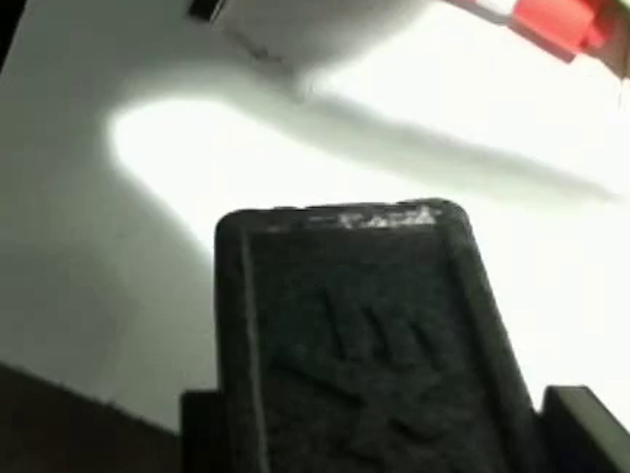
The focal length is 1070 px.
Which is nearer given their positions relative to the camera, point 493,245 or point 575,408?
point 575,408

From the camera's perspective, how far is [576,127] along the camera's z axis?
337 mm

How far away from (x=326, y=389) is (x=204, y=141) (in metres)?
0.228

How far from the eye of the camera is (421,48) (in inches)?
13.90

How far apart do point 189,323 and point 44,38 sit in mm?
122

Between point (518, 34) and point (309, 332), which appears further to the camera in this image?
point (518, 34)

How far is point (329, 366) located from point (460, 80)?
20.8 cm

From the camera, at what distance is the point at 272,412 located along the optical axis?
0.490 ft

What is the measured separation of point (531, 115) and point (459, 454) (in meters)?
0.213

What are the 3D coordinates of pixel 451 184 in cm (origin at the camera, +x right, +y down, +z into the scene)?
(4.2, -1.6, 34.7)

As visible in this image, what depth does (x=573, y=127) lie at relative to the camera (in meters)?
0.338

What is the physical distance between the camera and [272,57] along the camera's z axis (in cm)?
36.7

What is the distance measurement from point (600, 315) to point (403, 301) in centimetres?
17.8

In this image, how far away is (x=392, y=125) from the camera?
35.3 centimetres

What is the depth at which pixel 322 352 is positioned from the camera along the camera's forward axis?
0.158 meters

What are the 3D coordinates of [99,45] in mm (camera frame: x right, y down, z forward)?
(-78, -68, 388)

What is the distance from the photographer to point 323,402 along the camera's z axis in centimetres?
15.2

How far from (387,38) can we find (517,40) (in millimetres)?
41

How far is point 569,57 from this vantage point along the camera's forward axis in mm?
339

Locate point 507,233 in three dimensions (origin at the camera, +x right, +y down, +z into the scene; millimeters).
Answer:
(59, 0, 340)
